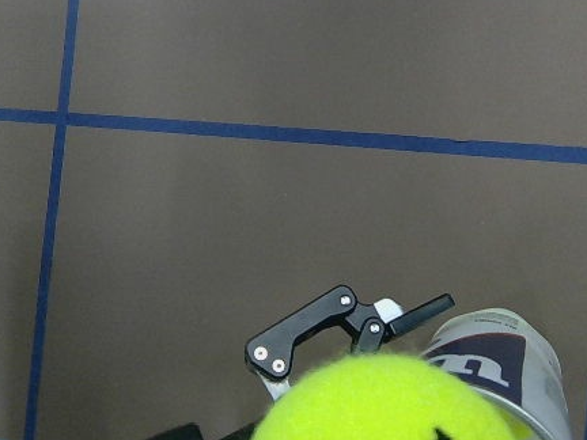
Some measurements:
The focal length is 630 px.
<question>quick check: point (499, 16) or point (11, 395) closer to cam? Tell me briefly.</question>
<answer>Pretty sure it's point (499, 16).</answer>
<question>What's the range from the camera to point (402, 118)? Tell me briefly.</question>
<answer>I'd say 40.1 cm.</answer>
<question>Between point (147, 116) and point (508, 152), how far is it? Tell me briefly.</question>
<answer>Somewhere around 26.0 cm.</answer>
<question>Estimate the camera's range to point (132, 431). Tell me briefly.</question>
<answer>47.6 cm.</answer>
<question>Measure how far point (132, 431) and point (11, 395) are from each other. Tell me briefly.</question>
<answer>11.2 cm or so.</answer>
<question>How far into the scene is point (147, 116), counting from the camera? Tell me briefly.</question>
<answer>Roughly 46.9 cm from the viewpoint.</answer>
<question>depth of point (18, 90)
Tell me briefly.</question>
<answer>Around 51.0 cm.</answer>
